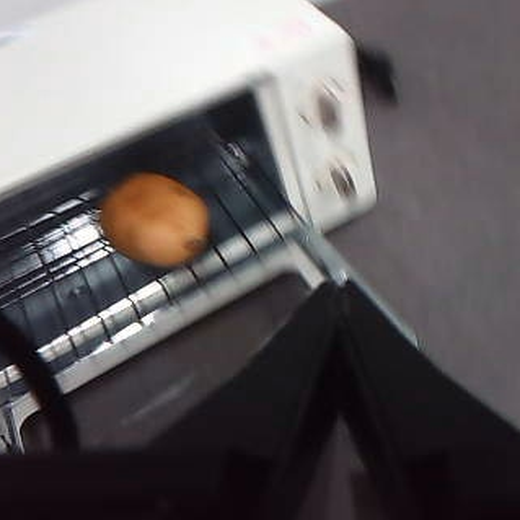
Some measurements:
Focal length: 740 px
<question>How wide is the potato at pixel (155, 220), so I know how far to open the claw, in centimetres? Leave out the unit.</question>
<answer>7.5</answer>
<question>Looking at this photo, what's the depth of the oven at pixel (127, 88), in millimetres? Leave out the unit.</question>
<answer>509</answer>
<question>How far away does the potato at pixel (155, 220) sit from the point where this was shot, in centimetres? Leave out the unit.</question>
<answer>51.9</answer>
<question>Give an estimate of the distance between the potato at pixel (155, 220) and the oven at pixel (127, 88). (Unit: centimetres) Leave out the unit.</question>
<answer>9.4</answer>
